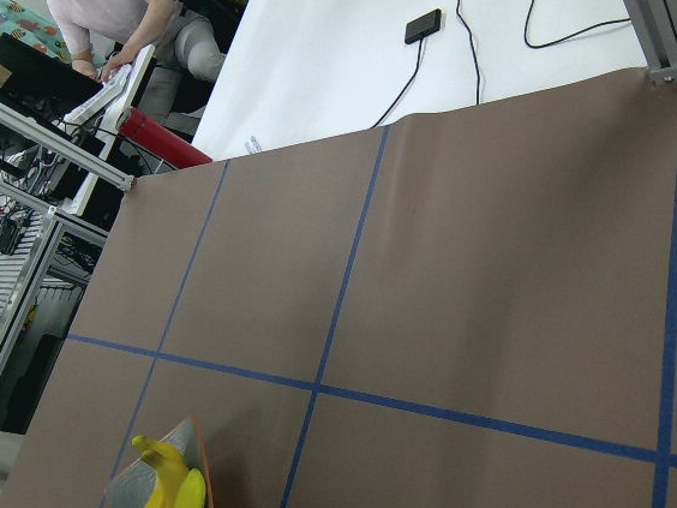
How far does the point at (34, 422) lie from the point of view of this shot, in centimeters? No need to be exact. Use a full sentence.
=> The point at (34, 422) sits 119 centimeters from the camera.
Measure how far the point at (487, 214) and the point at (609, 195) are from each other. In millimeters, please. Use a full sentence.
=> The actual distance between the point at (487, 214) and the point at (609, 195) is close to 134 millimeters.
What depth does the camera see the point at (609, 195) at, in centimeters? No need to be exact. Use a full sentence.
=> The point at (609, 195) lies at roughly 56 centimeters from the camera.
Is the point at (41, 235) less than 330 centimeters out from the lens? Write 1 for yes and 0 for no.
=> 1
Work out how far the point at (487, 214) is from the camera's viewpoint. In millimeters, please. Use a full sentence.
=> The camera is separated from the point at (487, 214) by 649 millimeters.
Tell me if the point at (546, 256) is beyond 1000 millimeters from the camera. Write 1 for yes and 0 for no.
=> 0
